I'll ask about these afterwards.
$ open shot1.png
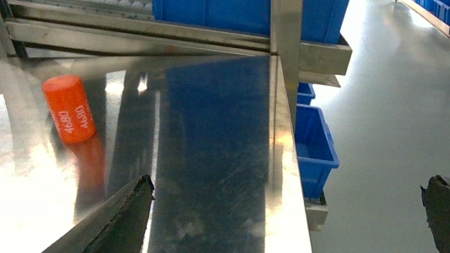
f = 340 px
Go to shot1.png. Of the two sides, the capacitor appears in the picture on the left.
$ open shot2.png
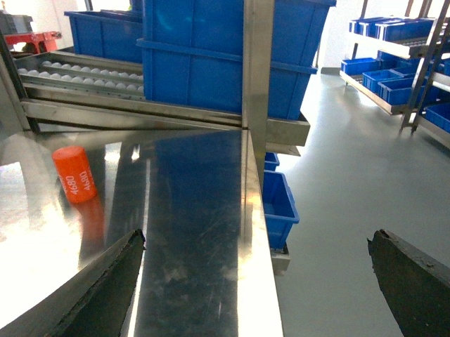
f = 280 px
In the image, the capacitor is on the left.
